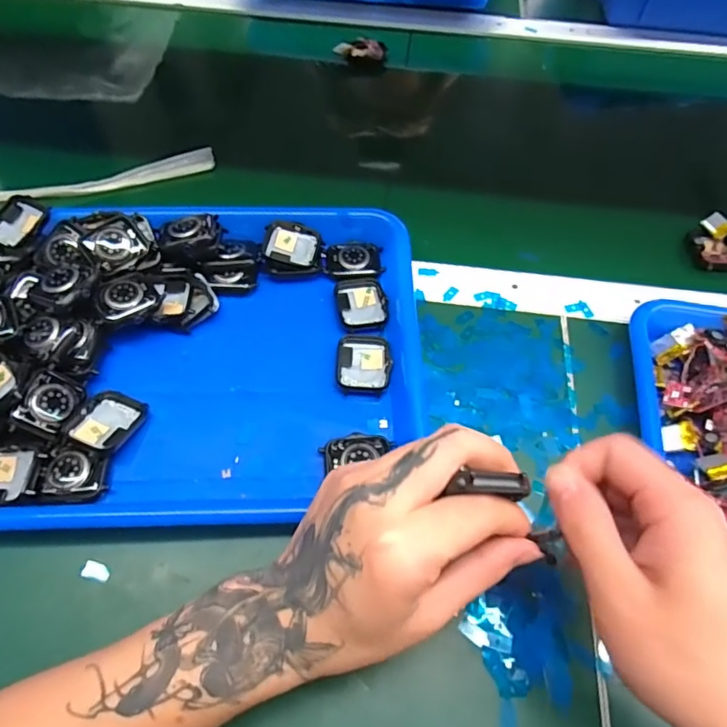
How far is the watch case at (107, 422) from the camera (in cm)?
33.4
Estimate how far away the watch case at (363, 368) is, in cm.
36.3
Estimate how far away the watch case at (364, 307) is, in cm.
39.0
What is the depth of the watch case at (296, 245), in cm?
41.5
